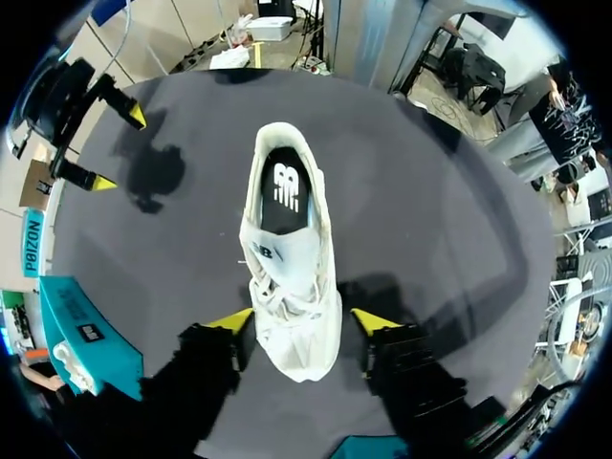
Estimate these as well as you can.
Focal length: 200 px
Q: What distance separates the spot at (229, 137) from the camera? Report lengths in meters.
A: 0.299 meters, roughly.
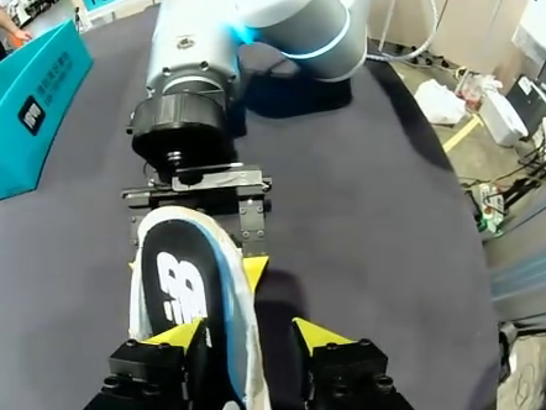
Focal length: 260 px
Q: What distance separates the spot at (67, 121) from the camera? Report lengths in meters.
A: 0.350 meters, roughly.
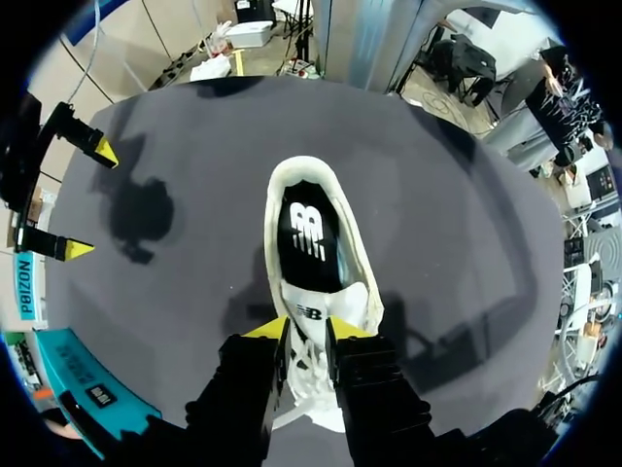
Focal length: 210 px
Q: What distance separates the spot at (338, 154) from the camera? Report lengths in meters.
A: 0.260 meters, roughly.
